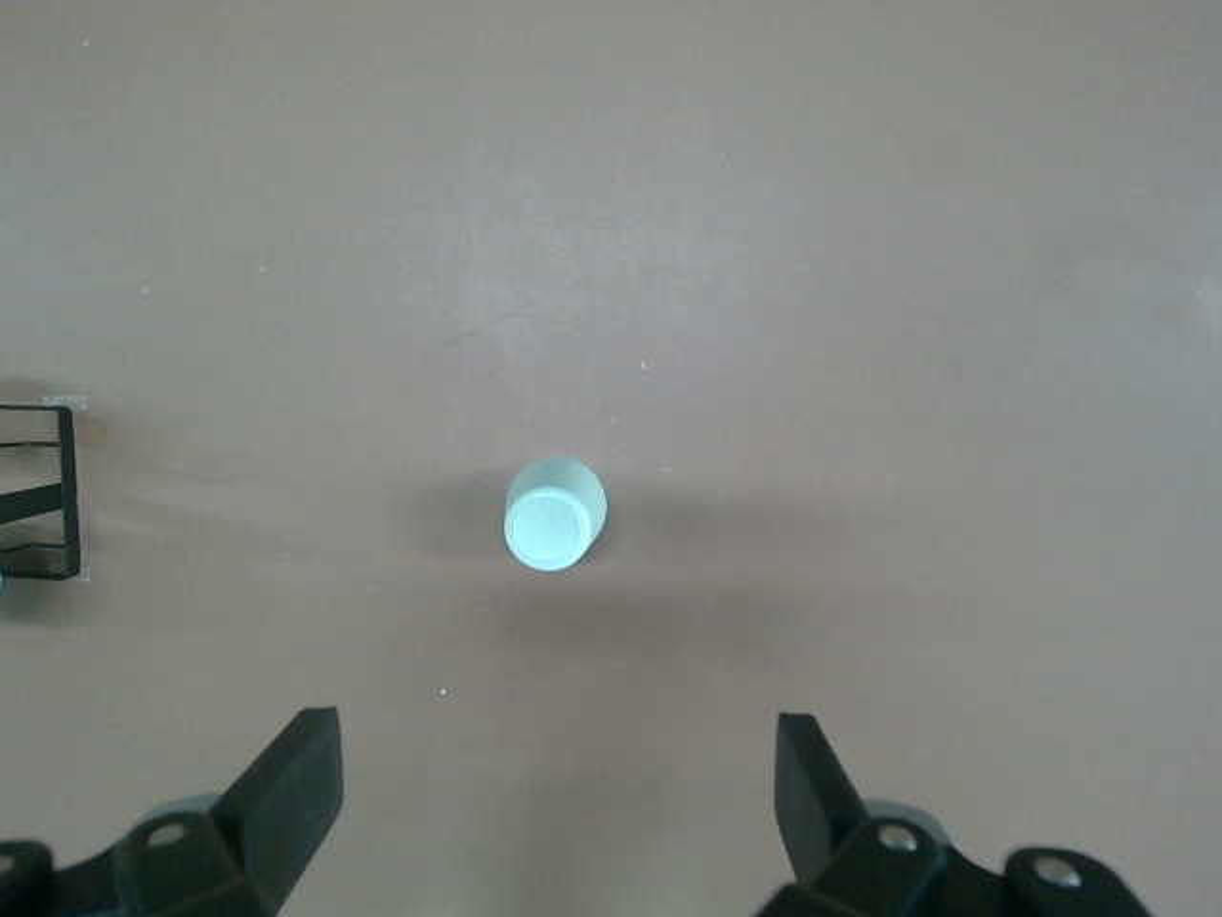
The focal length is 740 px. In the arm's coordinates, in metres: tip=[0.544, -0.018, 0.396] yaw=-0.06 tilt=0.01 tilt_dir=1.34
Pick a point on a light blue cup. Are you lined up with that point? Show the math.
Light blue cup: pixel (558, 497)
Spot straight below the gripper: (594, 492)
Error right in the image ≈ -0.022 m
Error up in the image ≈ 0.005 m
Image right, in the arm's axes = (cos(yaw), sin(yaw)) = (cos(-0.06), sin(-0.06)) = (0.998, -0.060)
Image up, in the arm's axes = (-sin(yaw), cos(yaw)) = (0.060, 0.998)
Move = error right × image right + error up × image up = -0.022 × (0.998, -0.060) + 0.005 × (0.060, 0.998) = (-0.022, 0.006) m
Goal = tip + move = (0.544, -0.018) + (-0.022, 0.006) = (0.522, -0.012) m
Distance to move = √((-0.022)² + 0.006²) = 0.023 m
Lined up (within 0.02 m)? 0.023 ≥ 0.02, so no
